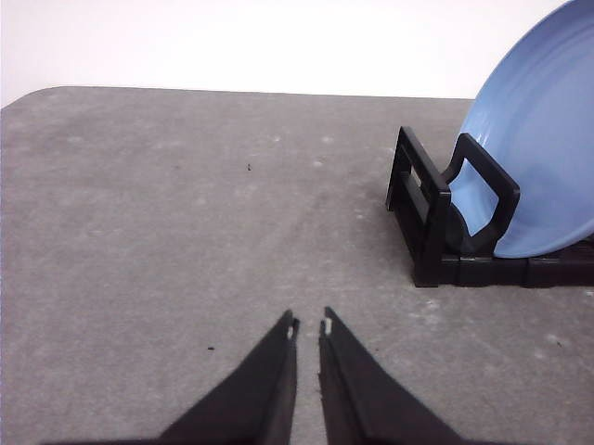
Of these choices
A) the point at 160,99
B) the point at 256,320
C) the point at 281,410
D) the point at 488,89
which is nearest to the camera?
the point at 281,410

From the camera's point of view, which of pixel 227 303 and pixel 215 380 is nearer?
pixel 215 380

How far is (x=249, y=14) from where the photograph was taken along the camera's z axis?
64.4 cm

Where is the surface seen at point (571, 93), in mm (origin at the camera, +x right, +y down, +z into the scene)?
(202, -99, 326)

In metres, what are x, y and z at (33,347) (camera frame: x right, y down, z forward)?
(-0.164, 0.075, 0.252)

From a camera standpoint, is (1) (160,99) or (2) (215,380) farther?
(1) (160,99)

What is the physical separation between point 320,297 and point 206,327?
8.0 centimetres

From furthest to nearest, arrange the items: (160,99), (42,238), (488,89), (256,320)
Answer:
(160,99) > (488,89) > (42,238) > (256,320)

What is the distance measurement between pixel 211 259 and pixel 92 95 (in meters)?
0.473

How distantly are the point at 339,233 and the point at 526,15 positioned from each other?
0.532 m

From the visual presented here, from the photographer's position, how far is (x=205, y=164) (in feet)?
1.541

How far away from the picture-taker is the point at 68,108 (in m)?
0.606

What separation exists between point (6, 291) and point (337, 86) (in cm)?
56.0

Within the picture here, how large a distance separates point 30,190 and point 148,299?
0.699 feet

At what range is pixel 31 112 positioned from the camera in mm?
585

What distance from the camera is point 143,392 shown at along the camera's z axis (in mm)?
229

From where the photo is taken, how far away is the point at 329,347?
0.330 ft

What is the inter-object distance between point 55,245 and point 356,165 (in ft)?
1.009

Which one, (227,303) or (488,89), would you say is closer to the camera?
(227,303)

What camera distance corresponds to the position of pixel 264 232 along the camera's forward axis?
362 mm

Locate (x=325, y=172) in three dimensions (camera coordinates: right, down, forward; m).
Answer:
(0.018, -0.054, 0.464)

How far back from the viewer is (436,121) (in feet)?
2.026

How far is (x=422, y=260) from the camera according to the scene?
11.91 inches
